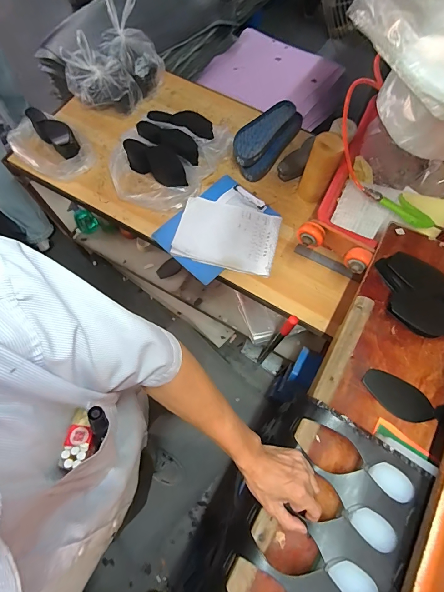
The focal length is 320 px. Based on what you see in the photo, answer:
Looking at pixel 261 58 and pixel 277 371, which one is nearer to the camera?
pixel 277 371

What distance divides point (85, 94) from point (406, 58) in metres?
1.008

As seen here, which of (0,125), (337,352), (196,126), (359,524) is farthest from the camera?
(0,125)

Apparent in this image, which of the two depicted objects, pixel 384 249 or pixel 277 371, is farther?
pixel 277 371

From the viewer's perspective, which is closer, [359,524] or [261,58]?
[359,524]

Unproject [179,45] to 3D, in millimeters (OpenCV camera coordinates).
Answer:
(-220, -1307, 1679)

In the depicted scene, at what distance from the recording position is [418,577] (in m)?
0.426

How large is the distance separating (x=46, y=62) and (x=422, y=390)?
2.160 meters

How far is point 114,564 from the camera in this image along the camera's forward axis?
1236 mm

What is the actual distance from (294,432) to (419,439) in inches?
8.79

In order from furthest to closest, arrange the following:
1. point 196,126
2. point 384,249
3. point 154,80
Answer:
point 154,80 > point 196,126 > point 384,249

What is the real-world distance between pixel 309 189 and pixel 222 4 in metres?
1.512

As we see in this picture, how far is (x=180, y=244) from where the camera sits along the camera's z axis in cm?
90.2

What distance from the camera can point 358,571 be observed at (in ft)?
1.506

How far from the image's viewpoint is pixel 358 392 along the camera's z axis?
59.3cm

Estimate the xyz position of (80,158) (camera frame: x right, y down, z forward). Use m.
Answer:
(-0.442, -0.429, 1.007)

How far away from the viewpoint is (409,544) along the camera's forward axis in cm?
45.7

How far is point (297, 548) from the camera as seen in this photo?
51.5cm

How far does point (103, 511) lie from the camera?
35.1 centimetres

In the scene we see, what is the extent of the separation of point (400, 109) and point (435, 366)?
0.458 meters

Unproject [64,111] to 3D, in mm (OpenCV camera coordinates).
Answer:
(-542, -637, 1109)

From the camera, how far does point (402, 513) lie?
478 mm

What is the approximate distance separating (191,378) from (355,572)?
0.369 m
